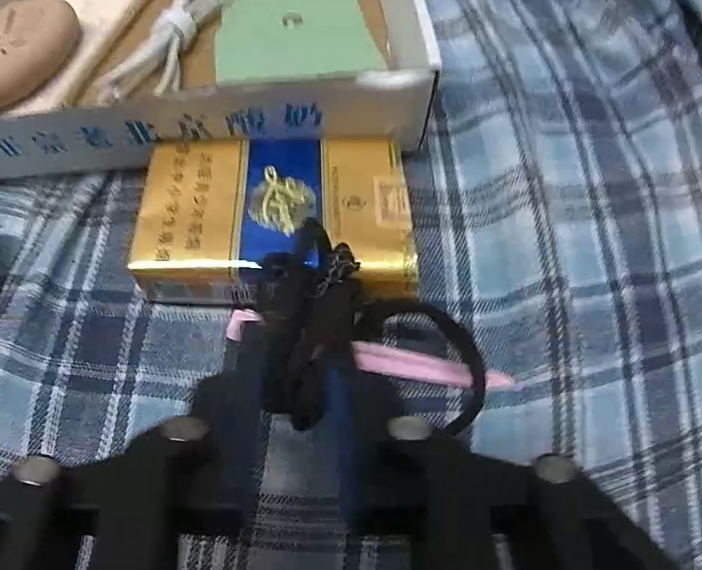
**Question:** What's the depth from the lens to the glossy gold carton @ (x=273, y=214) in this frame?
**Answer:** approx. 5.7 inches

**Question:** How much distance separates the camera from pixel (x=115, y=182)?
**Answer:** approx. 6.6 inches

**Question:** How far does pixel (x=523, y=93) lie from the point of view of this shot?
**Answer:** approx. 7.3 inches

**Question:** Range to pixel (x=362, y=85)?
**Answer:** approx. 5.5 inches

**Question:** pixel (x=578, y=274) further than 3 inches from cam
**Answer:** yes

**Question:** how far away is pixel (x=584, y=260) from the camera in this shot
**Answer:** approx. 6.4 inches

